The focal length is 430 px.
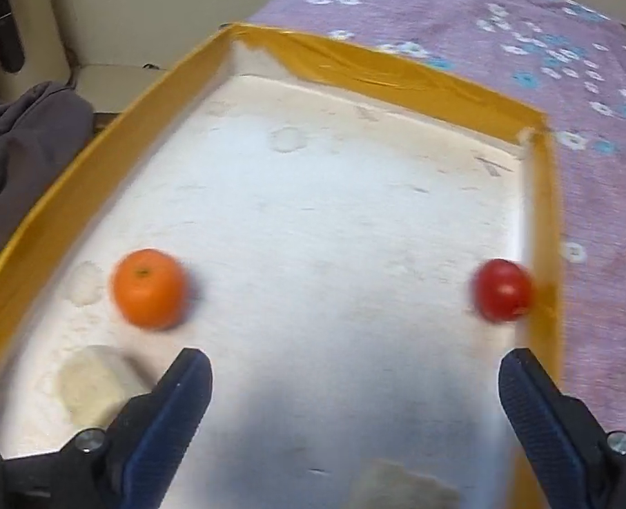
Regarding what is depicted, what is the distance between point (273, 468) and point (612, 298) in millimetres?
206

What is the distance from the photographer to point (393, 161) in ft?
0.828

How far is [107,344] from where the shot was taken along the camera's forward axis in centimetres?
17.6

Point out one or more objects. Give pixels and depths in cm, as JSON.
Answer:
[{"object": "red fruit", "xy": [502, 291], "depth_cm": 17.8}, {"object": "yellow-rimmed tray", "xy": [250, 204], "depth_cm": 22.6}, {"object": "orange", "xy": [150, 289], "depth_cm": 16.5}]

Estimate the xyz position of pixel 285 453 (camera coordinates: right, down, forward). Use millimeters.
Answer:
(-12, 80, 157)

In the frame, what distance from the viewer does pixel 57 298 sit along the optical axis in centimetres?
18.4

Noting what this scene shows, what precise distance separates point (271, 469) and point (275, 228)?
11.8cm

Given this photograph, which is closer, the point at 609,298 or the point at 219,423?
the point at 219,423

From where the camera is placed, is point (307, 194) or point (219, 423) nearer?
point (219, 423)

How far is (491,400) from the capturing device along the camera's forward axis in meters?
0.172

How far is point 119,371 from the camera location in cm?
14.5

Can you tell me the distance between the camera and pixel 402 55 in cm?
34.1

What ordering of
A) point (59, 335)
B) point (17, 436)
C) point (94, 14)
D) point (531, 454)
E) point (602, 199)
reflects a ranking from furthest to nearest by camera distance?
point (94, 14) > point (602, 199) > point (59, 335) > point (17, 436) > point (531, 454)

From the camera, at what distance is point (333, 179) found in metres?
0.241

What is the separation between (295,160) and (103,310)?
13.7 centimetres

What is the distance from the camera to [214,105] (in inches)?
10.67

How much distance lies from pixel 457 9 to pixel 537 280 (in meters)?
0.361

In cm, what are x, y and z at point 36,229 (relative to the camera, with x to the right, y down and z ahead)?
(-12.7, -1.0, 16.4)
